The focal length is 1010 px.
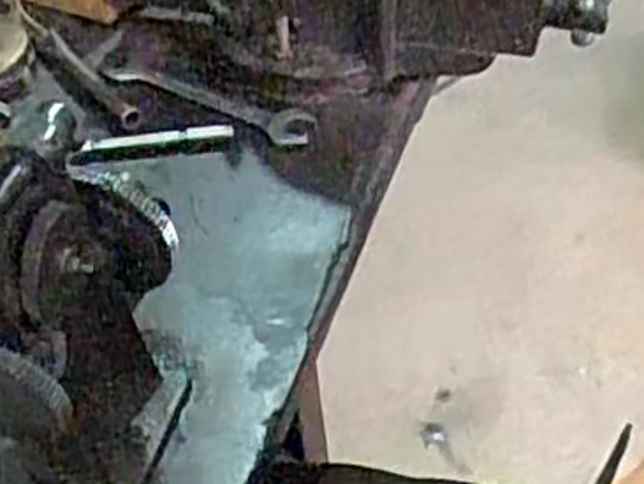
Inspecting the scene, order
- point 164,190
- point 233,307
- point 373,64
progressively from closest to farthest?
point 233,307, point 164,190, point 373,64

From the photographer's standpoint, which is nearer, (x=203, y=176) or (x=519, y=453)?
(x=203, y=176)

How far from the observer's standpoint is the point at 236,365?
54.7 cm

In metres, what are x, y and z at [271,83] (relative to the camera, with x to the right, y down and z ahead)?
(-0.036, -0.111, 0.708)

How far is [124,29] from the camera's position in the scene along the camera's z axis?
0.781 m

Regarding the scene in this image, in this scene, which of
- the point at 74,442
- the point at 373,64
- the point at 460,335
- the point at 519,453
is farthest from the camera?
the point at 460,335

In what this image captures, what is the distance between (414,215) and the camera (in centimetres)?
142.5

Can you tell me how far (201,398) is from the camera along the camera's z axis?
52.8 cm

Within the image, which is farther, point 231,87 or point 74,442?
point 231,87

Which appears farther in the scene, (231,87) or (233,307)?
(231,87)

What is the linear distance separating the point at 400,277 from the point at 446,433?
25.0 centimetres

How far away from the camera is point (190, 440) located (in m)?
0.513

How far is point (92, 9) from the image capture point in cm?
78.0

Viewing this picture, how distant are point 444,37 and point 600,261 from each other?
2.612 feet

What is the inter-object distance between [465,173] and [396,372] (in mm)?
341

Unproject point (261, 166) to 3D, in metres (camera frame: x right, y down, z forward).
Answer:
(-0.040, -0.050, 0.662)

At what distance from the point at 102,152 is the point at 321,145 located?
0.475 feet

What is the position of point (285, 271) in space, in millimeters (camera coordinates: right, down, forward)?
(-22, 18, 601)

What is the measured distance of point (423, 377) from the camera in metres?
1.266

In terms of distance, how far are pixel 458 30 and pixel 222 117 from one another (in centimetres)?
16.8

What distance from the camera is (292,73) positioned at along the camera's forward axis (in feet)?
2.315

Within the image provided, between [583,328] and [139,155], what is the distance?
2.680 feet

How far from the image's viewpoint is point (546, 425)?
1.211 metres
